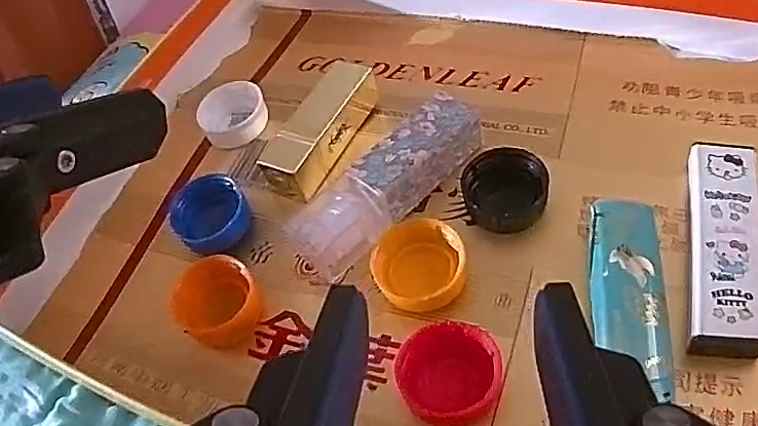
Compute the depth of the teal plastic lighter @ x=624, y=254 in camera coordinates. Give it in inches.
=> 7.5in.
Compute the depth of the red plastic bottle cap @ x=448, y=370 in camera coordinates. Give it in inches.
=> 7.0in.
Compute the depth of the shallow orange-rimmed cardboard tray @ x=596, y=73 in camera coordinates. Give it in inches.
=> 10.8in.
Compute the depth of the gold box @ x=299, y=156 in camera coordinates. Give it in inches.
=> 8.9in.
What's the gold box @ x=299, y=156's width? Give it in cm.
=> 2.4cm.
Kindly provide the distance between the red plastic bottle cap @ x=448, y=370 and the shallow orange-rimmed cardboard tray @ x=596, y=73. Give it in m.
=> 0.152m.
